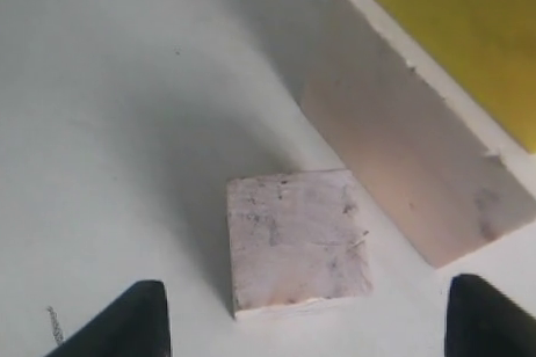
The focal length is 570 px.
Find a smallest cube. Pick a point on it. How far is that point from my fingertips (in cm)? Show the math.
Where the fingertips would meet: at (308, 321), depth ≈ 12.0 cm
Smallest cube: at (298, 253), depth ≈ 16.5 cm
Forward = object depth - fingertip depth = 16.5 - 12.0 = 4.5 cm
Right of the fingertips ≈ -0.2 cm
Down from the fingertips ≈ -0.7 cm
Straight-line distance = √(forward² + right² + down²) = √(4.5² + (-0.2)² + (-0.7)²) = 4.6 cm
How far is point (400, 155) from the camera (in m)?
0.177
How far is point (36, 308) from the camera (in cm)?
19.0
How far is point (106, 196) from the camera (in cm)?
20.6
